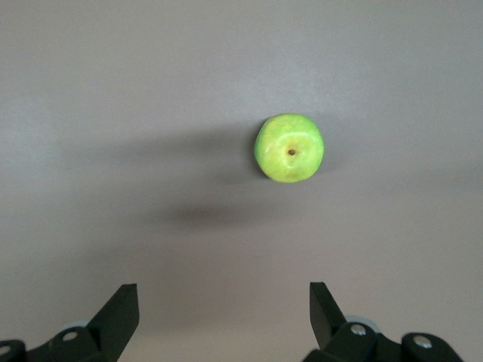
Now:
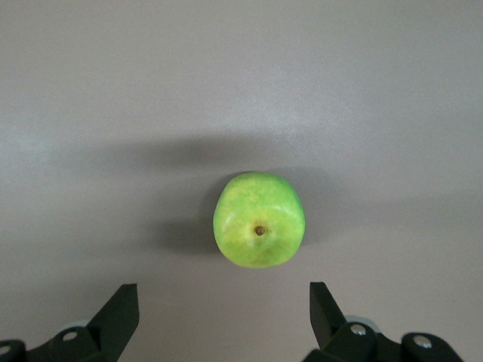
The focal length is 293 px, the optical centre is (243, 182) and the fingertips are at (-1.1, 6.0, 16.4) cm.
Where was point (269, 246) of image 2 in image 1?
[299, 163]
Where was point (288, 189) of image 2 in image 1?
[312, 122]
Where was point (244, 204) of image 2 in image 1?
[281, 131]
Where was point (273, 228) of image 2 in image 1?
[302, 149]
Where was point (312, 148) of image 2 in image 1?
[327, 96]
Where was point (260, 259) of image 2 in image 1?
[292, 172]
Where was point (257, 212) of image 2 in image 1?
[290, 137]
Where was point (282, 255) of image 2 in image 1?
[308, 169]
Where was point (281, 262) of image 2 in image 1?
[307, 176]
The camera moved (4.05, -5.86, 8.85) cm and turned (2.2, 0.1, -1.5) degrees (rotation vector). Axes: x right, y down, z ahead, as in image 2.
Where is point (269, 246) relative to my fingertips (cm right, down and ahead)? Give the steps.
In image 1: (299, 163)
Lens distortion: small
With the camera's turn undone = (299, 163) rotated by (-2.2, -0.1, 1.5) degrees = (299, 176)
Shift in y = 176 - 246 = -70 px
Pixels from centre = 176 - 182 = -6 px
Depth = (focal length * move down - pixels from centre * move ahead) / shift = (293 * (-5.86) - (-6) * 8.85) / (-70) = (-1716.98 - (-53.1)) / (-70) = -1663.88 / (-70) = 23.8 cm
Right of the camera = (x - centre x) * depth / focal length = (269 - 243) * 23.8 / 293 = 2.1 cm
Down from the camera = (y - centre y) * depth / focal length = (246 - 182) * 23.8 / 293 = 5.2 cm
From the fingertips = (right, down, depth) - fingertips = (2.1, 5.2, 23.8) - (-1.1, 6.0, 16.4) = (3.2, -0.8, 7.4) cm
Between the fingers? no
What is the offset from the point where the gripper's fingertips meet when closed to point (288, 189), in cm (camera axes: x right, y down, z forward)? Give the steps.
In image 1: (312, 122)
Lens distortion: small
With the camera's turn undone = (312, 122) rotated by (-2.2, -0.1, 1.5) degrees = (312, 135)
Shift in y = 135 - 189 = -54 px
Pixels from centre = 135 - 182 = -47 px
Depth = (focal length * move down - pixels from centre * move ahead) / shift = (293 * (-5.86) - (-47) * 8.85) / (-54) = (-1716.98 - (-415.95)) / (-54) = -1301.03 / (-54) = 24.1 cm
Right of the camera = (x - centre x) * depth / focal length = (288 - 243) * 24.1 / 293 = 3.7 cm
Down from the camera = (y - centre y) * depth / focal length = (189 - 182) * 24.1 / 293 = 0.6 cm
From the fingertips = (right, down, depth) - fingertips = (3.7, 0.6, 24.1) - (-1.1, 6.0, 16.4) = (4.8, -5.4, 7.7) cm
Between the fingers? no
